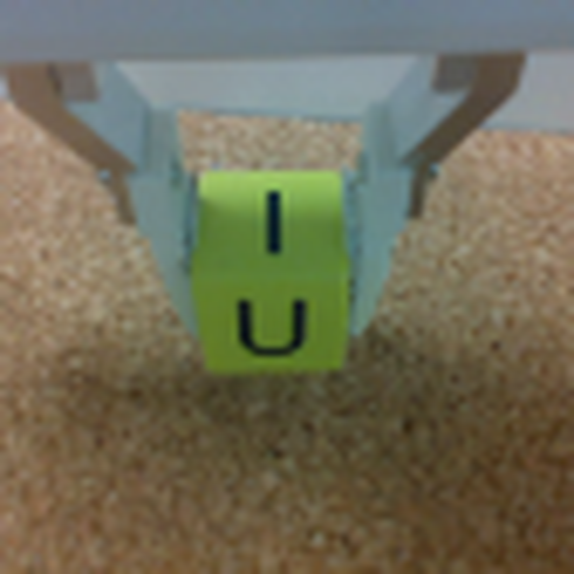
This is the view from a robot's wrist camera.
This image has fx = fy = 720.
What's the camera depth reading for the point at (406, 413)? about 0.184 meters
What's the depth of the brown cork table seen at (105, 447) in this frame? about 0.175 meters
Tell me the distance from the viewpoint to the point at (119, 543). about 0.157 meters
